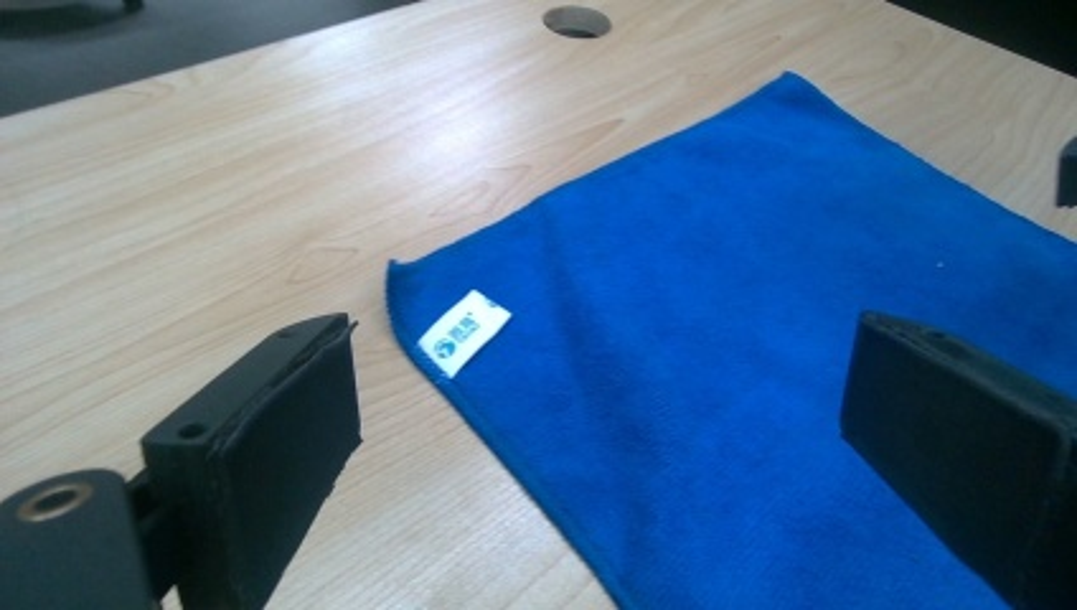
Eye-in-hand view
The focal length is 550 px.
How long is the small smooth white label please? 3.6cm
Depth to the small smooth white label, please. 21.7cm
